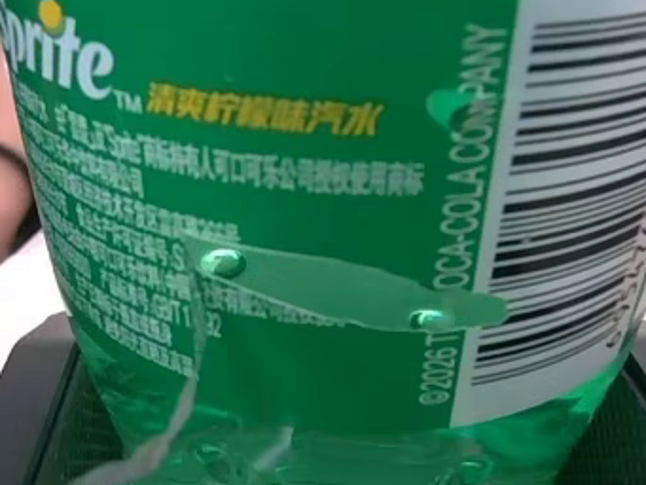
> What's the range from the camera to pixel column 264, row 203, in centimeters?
Roughly 5.3cm from the viewpoint.
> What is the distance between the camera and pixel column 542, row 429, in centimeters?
Approximately 6.7cm.
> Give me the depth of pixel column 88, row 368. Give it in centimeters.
Somewhere near 7.0cm.
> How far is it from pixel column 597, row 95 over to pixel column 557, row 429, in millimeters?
The distance is about 31mm.
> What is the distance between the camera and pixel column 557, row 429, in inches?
It's roughly 2.7in from the lens.
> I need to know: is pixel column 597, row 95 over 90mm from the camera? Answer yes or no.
No
